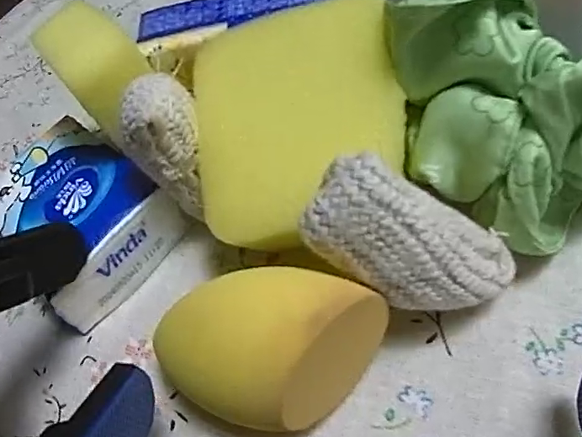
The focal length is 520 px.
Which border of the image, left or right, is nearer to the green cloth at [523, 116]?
Right
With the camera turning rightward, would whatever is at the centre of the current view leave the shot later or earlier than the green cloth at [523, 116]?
Earlier
